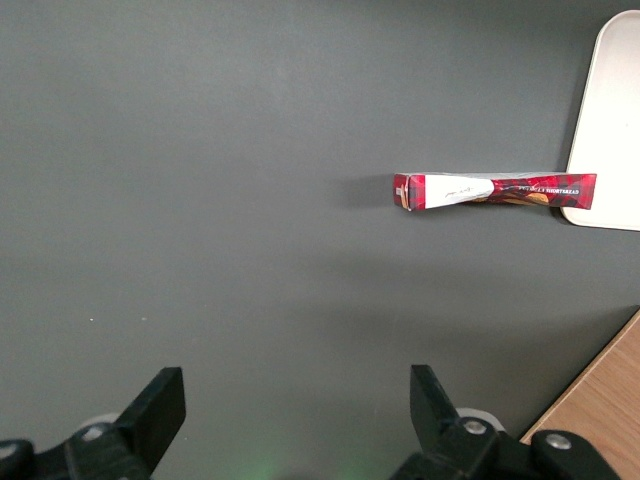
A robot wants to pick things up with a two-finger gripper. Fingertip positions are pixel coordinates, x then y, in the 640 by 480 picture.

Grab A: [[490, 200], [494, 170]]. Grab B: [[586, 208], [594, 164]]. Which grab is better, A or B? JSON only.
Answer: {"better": "A", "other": "slips"}

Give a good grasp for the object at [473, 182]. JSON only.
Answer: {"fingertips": [[492, 203], [495, 168]]}

